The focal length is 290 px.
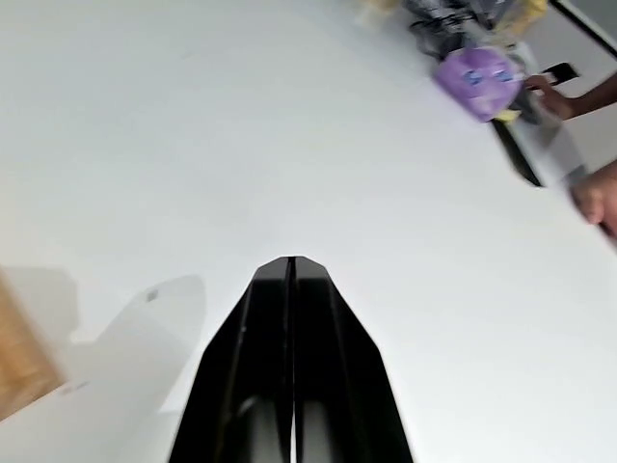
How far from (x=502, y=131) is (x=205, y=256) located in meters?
0.528

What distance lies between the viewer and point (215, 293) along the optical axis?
0.466ft

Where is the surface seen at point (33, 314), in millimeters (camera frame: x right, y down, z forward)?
(-100, 25, 109)

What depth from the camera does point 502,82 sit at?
432mm

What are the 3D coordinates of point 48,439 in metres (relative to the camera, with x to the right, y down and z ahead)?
(-0.082, 0.062, 0.093)

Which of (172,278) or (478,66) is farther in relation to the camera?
(478,66)

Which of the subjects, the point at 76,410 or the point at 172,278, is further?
the point at 172,278

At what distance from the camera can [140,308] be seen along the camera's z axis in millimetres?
125

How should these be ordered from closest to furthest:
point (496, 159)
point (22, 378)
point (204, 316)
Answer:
point (22, 378) < point (204, 316) < point (496, 159)

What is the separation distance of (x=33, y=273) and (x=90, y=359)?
4.2cm

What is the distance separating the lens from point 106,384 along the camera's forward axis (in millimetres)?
107

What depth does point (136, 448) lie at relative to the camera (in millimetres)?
101

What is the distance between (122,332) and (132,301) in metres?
0.013

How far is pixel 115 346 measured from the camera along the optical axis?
0.115 metres

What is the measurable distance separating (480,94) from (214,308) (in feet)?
1.692

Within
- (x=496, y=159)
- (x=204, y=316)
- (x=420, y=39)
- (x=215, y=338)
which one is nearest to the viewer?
(x=215, y=338)

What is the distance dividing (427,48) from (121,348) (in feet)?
2.271

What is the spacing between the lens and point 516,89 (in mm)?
435

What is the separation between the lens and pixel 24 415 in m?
0.094

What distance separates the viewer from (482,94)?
0.447 metres

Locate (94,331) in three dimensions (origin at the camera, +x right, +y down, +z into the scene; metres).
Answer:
(-0.080, 0.032, 0.115)

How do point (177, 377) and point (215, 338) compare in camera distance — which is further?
point (177, 377)

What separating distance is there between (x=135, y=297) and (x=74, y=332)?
2.4 centimetres
